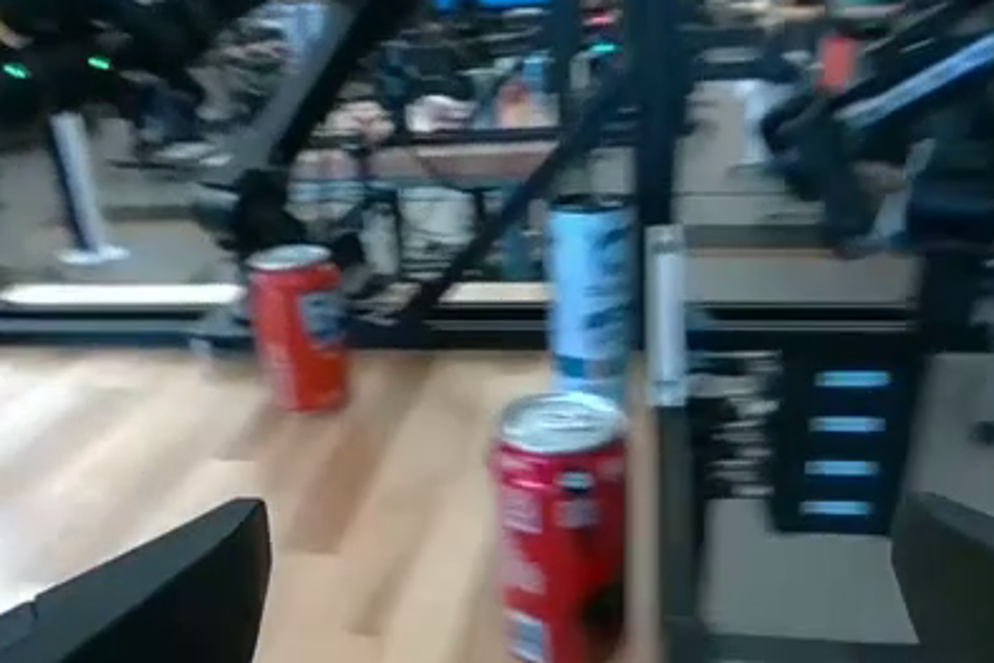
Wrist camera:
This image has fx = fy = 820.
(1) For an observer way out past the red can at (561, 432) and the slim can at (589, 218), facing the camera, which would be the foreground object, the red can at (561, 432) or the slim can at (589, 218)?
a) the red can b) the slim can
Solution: b
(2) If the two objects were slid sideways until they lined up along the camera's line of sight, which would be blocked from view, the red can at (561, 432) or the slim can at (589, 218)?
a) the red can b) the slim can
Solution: b
